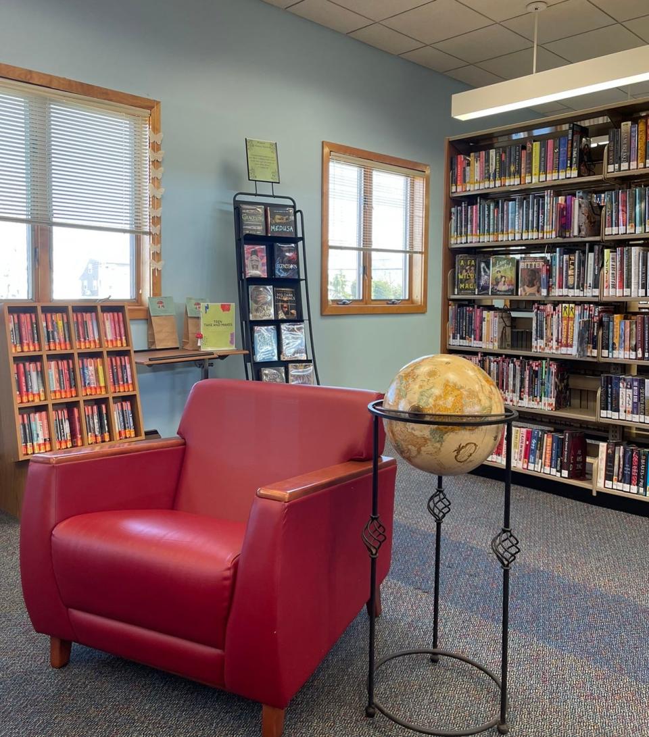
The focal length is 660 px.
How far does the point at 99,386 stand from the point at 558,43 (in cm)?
456

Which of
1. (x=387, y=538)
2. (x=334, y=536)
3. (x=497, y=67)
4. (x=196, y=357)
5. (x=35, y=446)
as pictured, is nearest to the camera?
(x=334, y=536)

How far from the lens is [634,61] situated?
12.1 feet

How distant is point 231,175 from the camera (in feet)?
15.2

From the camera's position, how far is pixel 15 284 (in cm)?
377

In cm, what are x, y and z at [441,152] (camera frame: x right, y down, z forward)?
(111, -206, 631)

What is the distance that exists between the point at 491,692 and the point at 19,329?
2722 millimetres

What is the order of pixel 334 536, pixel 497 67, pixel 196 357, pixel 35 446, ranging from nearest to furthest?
1. pixel 334 536
2. pixel 35 446
3. pixel 196 357
4. pixel 497 67

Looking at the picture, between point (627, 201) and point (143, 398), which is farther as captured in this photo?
point (143, 398)

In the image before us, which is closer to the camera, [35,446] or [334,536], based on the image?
[334,536]

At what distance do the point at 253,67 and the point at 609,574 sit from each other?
12.9 feet

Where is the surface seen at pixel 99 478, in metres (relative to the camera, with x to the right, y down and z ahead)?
(-0.71, 0.35, 2.10)

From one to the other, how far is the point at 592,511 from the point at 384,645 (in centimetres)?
189

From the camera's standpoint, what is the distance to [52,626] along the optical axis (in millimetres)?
1946

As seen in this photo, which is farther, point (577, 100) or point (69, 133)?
point (577, 100)

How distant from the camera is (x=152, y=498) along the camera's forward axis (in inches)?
89.8

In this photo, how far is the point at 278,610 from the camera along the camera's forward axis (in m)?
1.61

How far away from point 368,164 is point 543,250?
2094 millimetres

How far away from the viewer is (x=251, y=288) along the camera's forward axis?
4.48 m

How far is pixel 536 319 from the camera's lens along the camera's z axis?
392cm

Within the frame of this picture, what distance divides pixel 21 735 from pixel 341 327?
13.5ft

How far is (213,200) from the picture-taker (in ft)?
14.9

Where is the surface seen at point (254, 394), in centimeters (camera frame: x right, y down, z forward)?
(-25, 9, 232)
